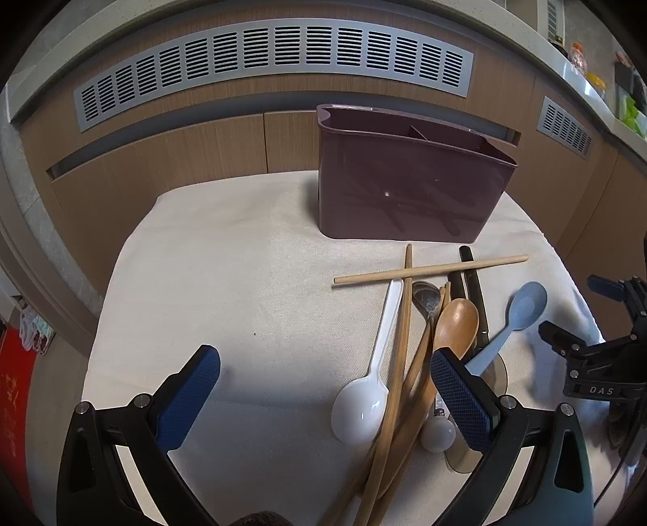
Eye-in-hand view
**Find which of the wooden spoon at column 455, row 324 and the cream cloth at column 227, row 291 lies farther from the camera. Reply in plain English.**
Of the pair the wooden spoon at column 455, row 324 and the cream cloth at column 227, row 291, the one farther out is the cream cloth.

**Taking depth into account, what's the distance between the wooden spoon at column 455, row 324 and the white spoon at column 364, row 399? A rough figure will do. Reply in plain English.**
A string stretched from the wooden spoon at column 455, row 324 to the white spoon at column 364, row 399 would measure 8 cm.

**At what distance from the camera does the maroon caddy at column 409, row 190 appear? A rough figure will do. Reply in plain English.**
The camera sees the maroon caddy at column 409, row 190 at a depth of 19 cm.

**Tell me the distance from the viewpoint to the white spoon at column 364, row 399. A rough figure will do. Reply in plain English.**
In this image, the depth of the white spoon at column 364, row 399 is roughly 13 cm.

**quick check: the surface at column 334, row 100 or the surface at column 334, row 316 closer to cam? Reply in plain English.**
Of the surface at column 334, row 100 and the surface at column 334, row 316, the one in front from the camera's view is the surface at column 334, row 316.

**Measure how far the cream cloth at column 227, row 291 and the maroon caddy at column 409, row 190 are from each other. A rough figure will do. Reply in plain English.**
The 3D distance between the cream cloth at column 227, row 291 and the maroon caddy at column 409, row 190 comes to 17 cm.

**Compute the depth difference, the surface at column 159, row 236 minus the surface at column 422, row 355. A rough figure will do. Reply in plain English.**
Depth-wise, the surface at column 159, row 236 exceeds the surface at column 422, row 355 by 8 cm.

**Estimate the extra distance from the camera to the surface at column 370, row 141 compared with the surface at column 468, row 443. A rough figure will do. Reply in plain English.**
The surface at column 370, row 141 sits deeper in the scene than the surface at column 468, row 443, by 9 cm.

